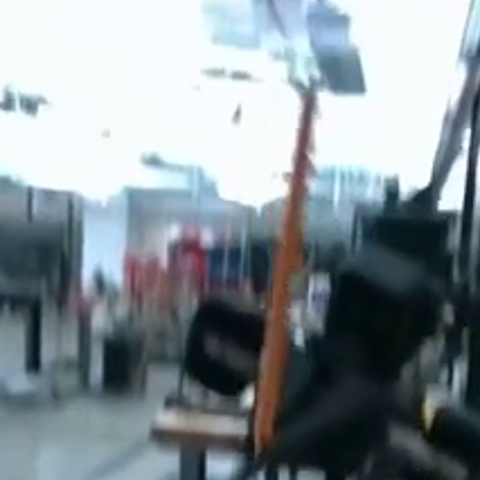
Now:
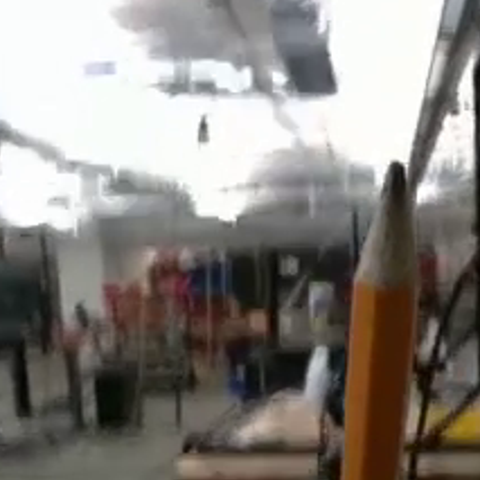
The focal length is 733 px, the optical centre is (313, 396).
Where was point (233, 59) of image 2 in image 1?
[270, 54]
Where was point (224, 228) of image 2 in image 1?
[247, 213]
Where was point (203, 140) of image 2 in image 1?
[236, 127]
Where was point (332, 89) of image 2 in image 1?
[361, 90]
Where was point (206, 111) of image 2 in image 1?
[241, 99]
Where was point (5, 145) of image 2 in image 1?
[44, 108]
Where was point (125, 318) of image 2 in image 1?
[141, 289]
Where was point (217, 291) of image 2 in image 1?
[233, 273]
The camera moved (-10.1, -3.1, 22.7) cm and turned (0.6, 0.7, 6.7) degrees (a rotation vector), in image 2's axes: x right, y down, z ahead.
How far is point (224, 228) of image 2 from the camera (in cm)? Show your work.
In image 1: (247, 213)
Lens distortion: small
Corrected for the turn = (247, 213) rotated by (-0.6, -0.7, -6.7) degrees = (218, 230)
Shift in x = 218 - 224 = -6 px, too small to triangulate
Estimated depth ≈ 512.6 cm
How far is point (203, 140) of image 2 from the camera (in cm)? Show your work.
In image 1: (236, 127)
Lens distortion: small
Corrected for the turn = (236, 127) rotated by (-0.6, -0.7, -6.7) degrees = (197, 147)
Shift in y = 147 - 140 = 7 px, too small to triangulate
Estimated depth ≈ 501.5 cm
